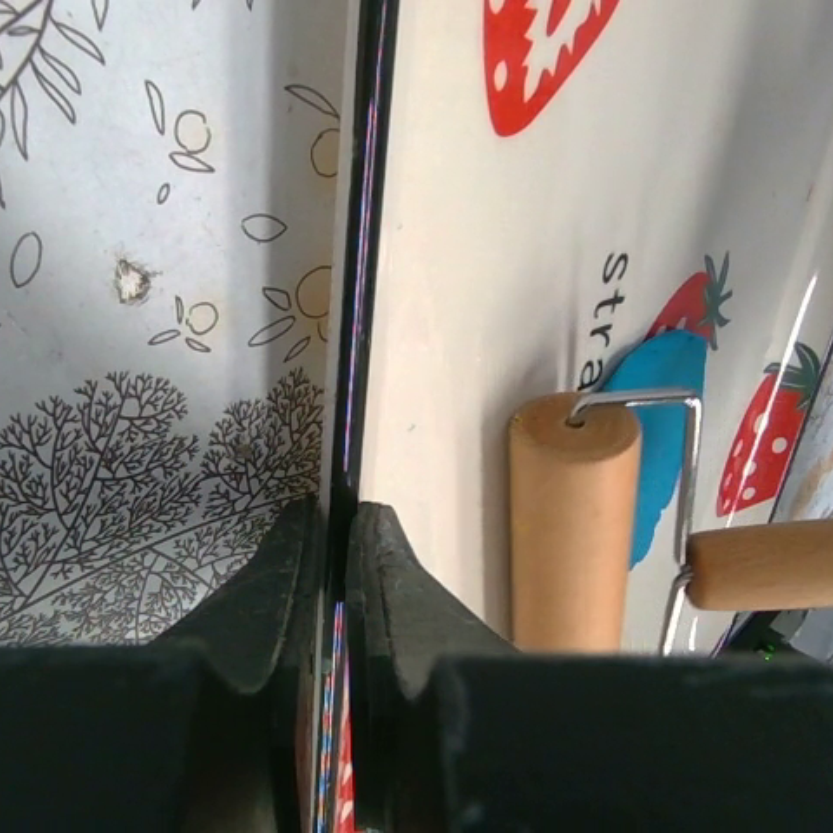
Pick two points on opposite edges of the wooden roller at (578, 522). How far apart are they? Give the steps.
Actual span: about 3.0 cm
Endpoints: (511, 522), (632, 522)
Apparent span = 632 - 511 = 121 px
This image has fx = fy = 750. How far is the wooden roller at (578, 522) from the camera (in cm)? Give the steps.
Depth = focal length * actual span / apparent span = 750 * 3.0 / 121 = 18.6 cm
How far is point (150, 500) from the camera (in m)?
0.13
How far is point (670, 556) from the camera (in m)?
0.30
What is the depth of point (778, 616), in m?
0.47
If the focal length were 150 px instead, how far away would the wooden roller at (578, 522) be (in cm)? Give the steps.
Depth = focal length * actual span / apparent span = 150 * 3.0 / 121 = 3.7 cm
